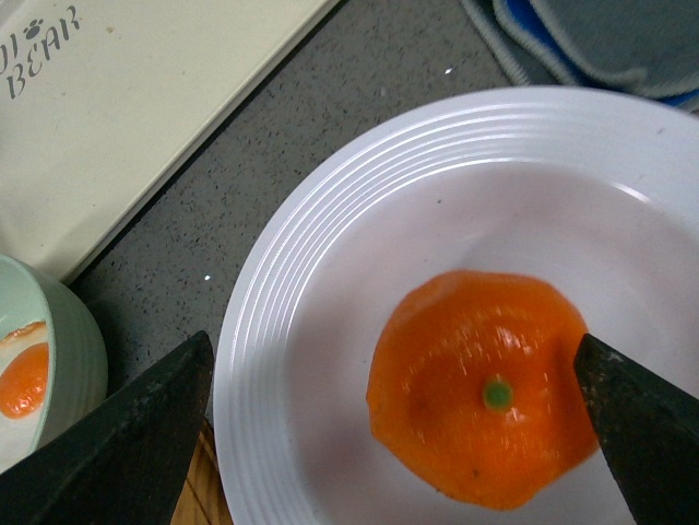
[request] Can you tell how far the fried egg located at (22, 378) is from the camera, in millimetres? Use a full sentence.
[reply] The fried egg located at (22, 378) is at a depth of 229 mm.
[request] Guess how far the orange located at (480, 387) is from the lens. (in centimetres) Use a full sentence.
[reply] In this image, the depth of the orange located at (480, 387) is roughly 10.9 cm.
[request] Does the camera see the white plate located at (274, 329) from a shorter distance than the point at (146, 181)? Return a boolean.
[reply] True
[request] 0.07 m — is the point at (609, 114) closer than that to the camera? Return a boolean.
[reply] False
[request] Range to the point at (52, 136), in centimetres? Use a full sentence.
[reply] Measured from the camera, the point at (52, 136) is 31.7 cm away.
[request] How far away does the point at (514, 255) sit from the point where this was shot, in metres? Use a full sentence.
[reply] The depth of the point at (514, 255) is 0.182 m.
